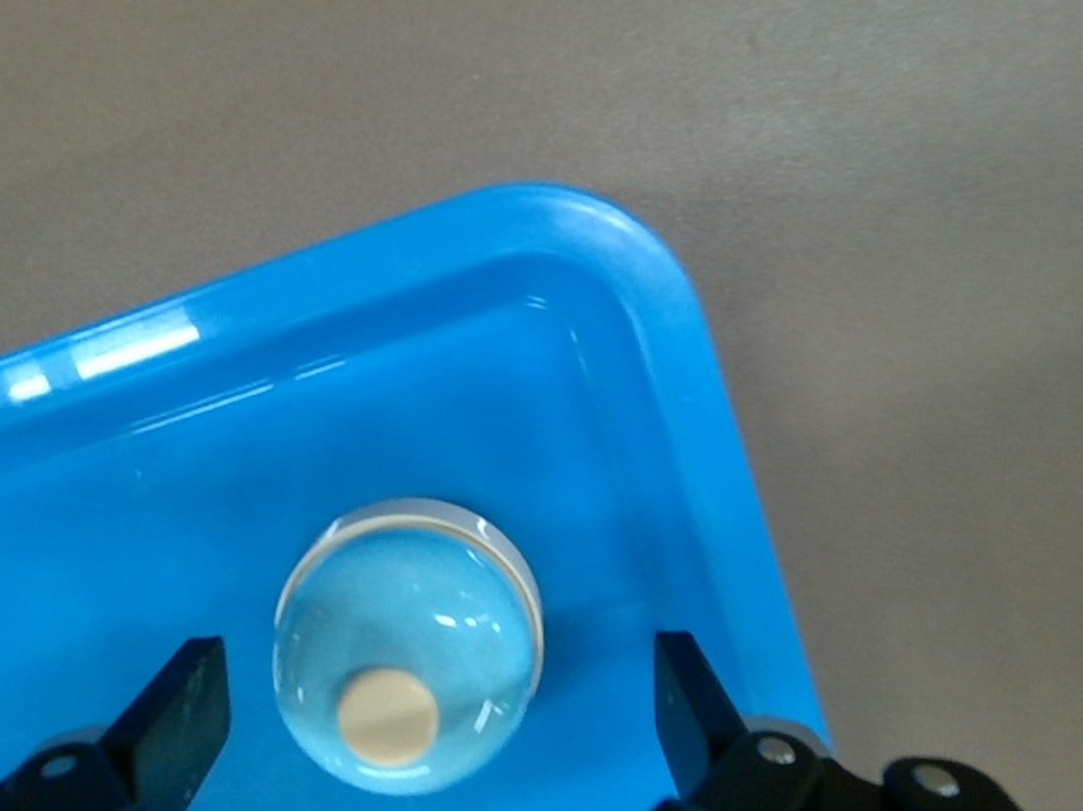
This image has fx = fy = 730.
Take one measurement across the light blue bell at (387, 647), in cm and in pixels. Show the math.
Actual span: about 6.0 cm
Endpoints: (274, 647), (544, 647)
Span in the image = 544 - 274 = 270 px
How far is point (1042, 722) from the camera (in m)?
0.185
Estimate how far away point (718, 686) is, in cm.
12.4
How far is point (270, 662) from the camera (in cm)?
18.8
